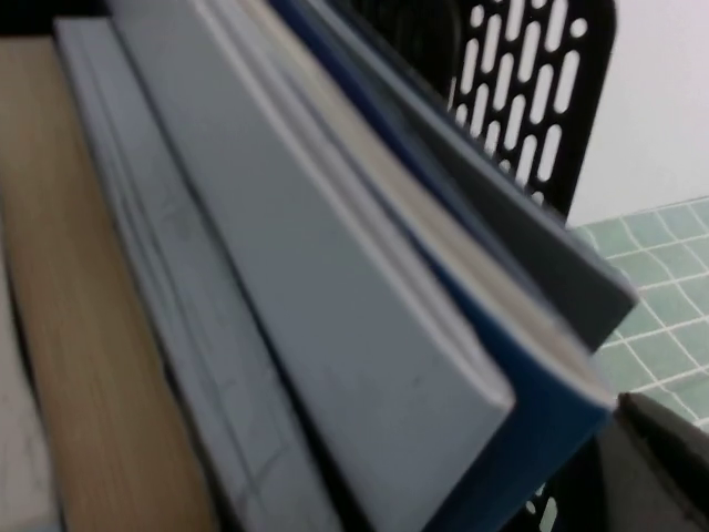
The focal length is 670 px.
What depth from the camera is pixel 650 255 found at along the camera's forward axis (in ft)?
2.19

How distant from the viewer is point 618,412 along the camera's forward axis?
10.3cm

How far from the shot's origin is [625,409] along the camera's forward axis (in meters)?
0.11

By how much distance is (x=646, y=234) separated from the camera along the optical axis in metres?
0.69

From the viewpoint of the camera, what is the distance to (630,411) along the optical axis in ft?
0.34

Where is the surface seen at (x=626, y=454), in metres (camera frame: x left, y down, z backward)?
(-0.036, 0.025, -0.092)

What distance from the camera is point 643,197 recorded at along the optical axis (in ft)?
2.51

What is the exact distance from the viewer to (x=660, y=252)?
26.56 inches

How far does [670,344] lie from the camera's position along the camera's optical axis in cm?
58.0

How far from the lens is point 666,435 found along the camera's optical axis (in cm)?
9.7
